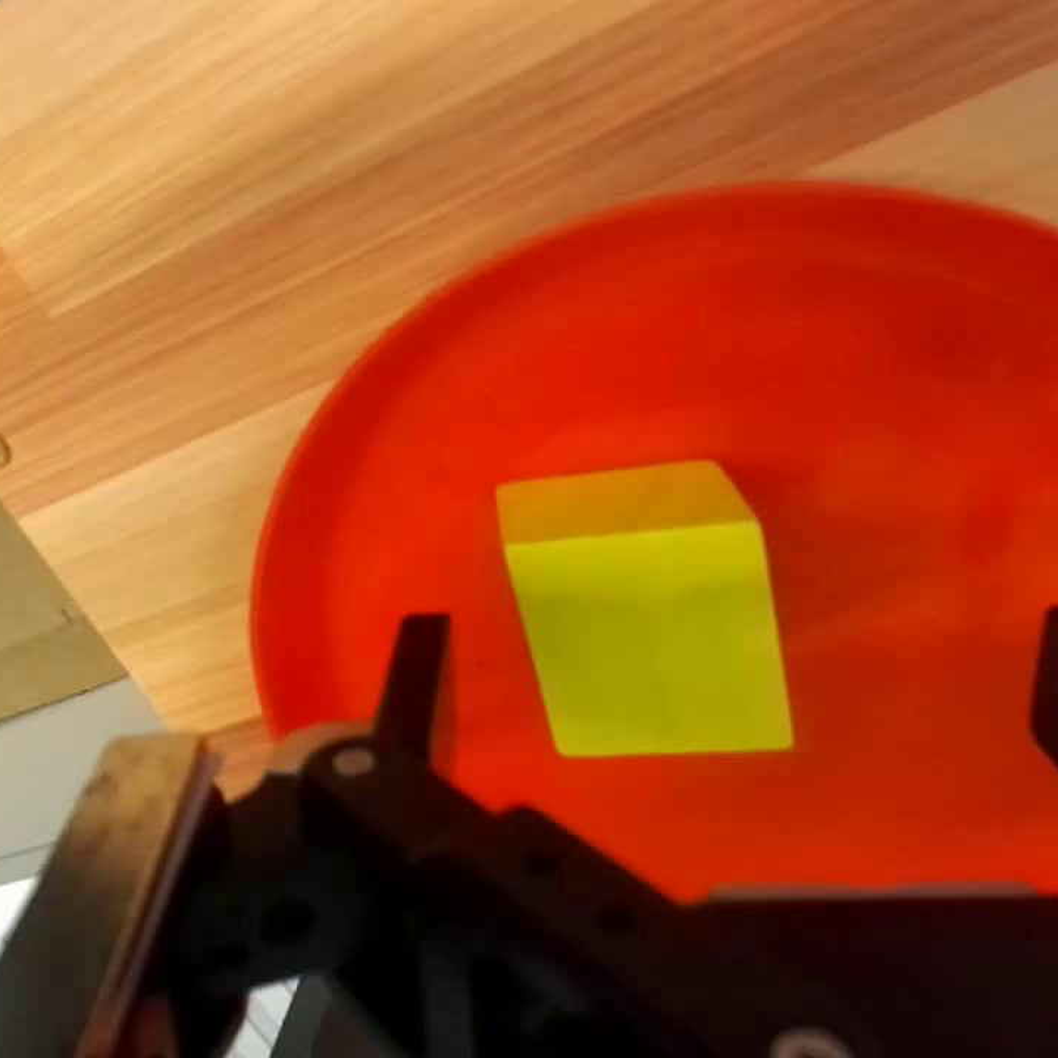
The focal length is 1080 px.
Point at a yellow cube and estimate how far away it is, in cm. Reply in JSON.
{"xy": [629, 541], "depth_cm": 15.8}
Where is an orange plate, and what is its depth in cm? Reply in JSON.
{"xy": [1008, 438], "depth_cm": 16.8}
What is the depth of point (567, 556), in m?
0.161
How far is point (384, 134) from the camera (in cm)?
16.7
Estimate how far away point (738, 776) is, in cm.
21.4
